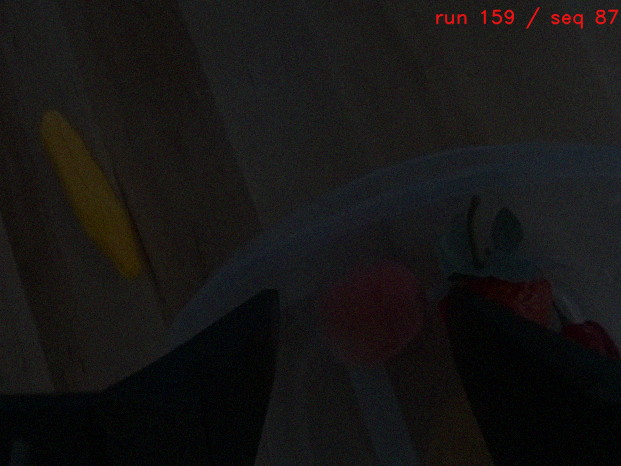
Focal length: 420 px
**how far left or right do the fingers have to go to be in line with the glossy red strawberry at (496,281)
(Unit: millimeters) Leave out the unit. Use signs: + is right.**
+35

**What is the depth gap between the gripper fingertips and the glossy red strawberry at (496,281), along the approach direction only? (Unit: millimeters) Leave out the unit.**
6

